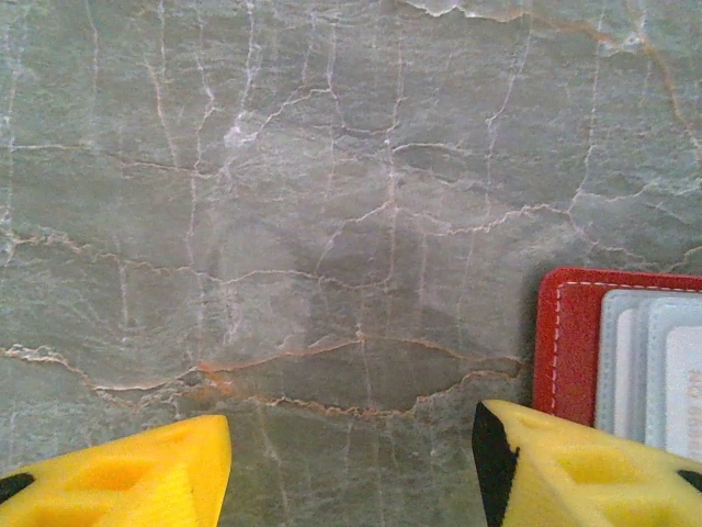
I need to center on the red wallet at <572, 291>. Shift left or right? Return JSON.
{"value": "right"}
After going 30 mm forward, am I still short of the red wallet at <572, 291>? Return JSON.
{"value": false}
